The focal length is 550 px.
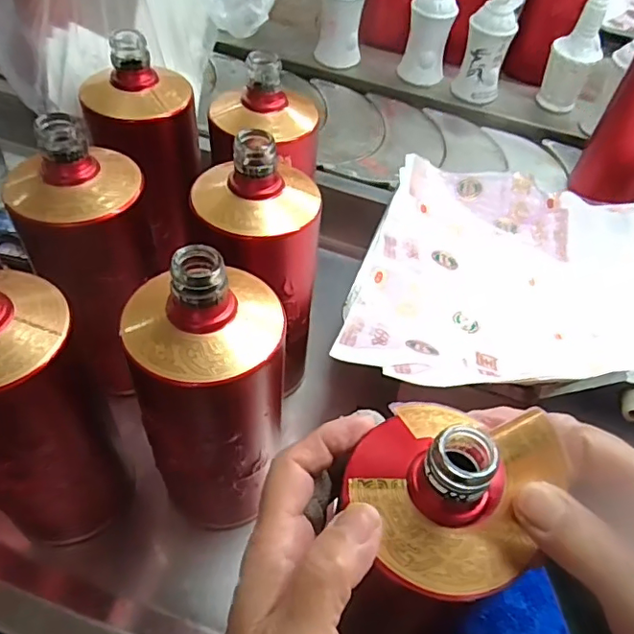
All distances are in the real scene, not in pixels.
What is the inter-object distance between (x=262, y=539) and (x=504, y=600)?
0.608 ft

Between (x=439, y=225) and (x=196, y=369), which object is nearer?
(x=196, y=369)

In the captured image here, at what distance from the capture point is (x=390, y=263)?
48.0cm

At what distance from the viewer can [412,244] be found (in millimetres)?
507

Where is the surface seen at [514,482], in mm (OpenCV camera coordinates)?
(78, 66, 212)

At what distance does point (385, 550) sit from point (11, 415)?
0.20 metres

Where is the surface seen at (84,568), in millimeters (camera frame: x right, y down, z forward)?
(-167, 182, 387)

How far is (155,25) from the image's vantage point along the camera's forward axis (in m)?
0.49

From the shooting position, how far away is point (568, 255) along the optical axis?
54.0 cm

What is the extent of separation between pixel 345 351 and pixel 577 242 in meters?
0.30

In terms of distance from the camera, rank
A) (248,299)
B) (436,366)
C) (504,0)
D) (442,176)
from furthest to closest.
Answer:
(504,0)
(442,176)
(436,366)
(248,299)

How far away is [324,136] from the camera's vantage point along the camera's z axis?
26.73 inches

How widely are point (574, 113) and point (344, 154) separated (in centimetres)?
33.1

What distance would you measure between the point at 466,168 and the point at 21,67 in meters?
0.46

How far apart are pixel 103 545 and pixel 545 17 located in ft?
2.71

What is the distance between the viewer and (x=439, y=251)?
0.51m

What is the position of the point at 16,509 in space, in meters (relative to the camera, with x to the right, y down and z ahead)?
(-0.186, 0.120, 0.336)

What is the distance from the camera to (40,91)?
1.463ft

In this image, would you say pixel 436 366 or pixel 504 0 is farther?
pixel 504 0

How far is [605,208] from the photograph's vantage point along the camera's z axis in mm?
565

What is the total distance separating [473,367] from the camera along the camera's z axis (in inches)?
16.12

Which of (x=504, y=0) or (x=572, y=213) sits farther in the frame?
(x=504, y=0)

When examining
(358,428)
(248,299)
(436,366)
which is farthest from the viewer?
(436,366)
